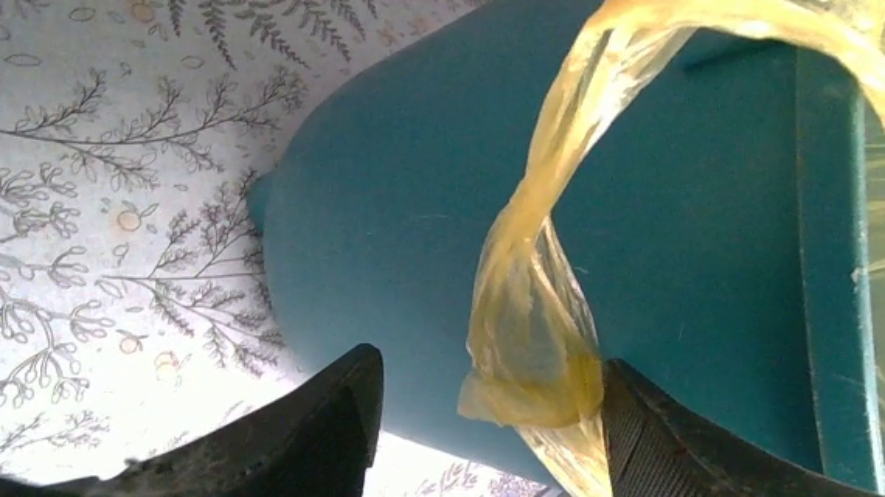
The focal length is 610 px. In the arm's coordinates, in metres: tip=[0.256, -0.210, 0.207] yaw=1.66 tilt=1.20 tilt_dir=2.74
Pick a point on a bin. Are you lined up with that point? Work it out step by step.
Bin: at (699, 230)
Where the gripper would land, going straight down: (488, 366)
Error right in the image ≈ 0.004 m
Error up in the image ≈ 0.029 m
Image right, in the arm's axes = (cos(yaw), sin(yaw)) = (cos(1.66), sin(1.66)) = (-0.089, 0.996)
Image up, in the arm's axes = (-sin(yaw), cos(yaw)) = (-0.996, -0.089)
Move = error right · image right + error up · image up = 0.004 · (-0.089, 0.996) + 0.029 · (-0.996, -0.089) = (-0.029, 0.001) m
Target = tip + move = (0.256, -0.210) + (-0.029, 0.001) = (0.227, -0.209) m
Distance to move = √((-0.029)² + 0.001²) = 0.029 m
Lined up (within 0.02 m)? 0.029 ≥ 0.02, so no
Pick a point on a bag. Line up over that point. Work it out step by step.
Bag: at (536, 339)
Where the gripper would land, going straight down: (488, 366)
Error right in the image ≈ 0.002 m
Error up in the image ≈ 0.007 m
Image right, in the arm's axes = (cos(yaw), sin(yaw)) = (cos(1.66), sin(1.66)) = (-0.089, 0.996)
Image up, in the arm's axes = (-sin(yaw), cos(yaw)) = (-0.996, -0.089)
Move = error right · image right + error up · image up = 0.002 · (-0.089, 0.996) + 0.007 · (-0.996, -0.089) = (-0.007, 0.001) m
Target = tip + move = (0.256, -0.210) + (-0.007, 0.001) = (0.249, -0.209) m
Distance to move = √((-0.007)² + 0.001²) = 0.007 m
Lined up to begin with (within 0.02 m)? 0.007 < 0.02, so yes
